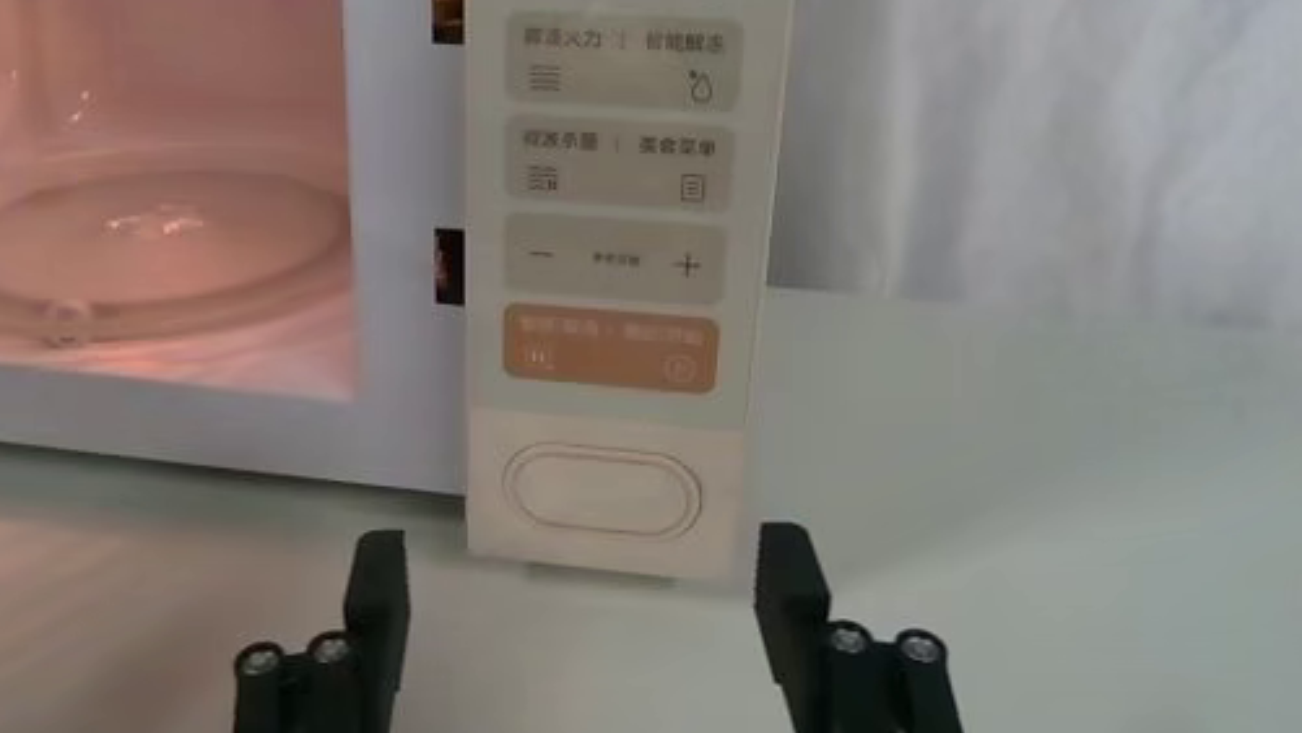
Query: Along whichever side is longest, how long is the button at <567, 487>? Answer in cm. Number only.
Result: 5.7
